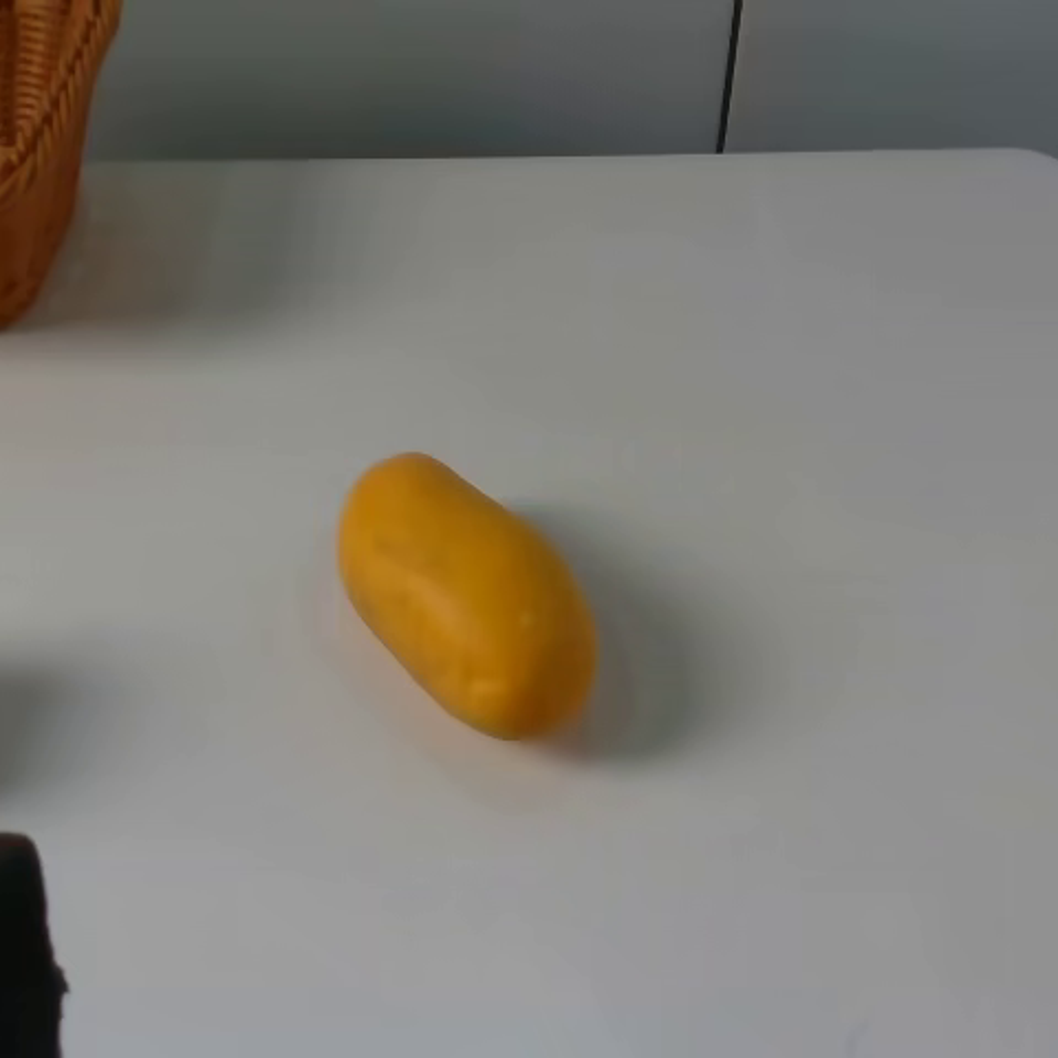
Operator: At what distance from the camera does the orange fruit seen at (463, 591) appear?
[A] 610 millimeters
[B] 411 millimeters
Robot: [B]
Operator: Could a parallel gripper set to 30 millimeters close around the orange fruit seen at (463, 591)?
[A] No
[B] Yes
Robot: [A]
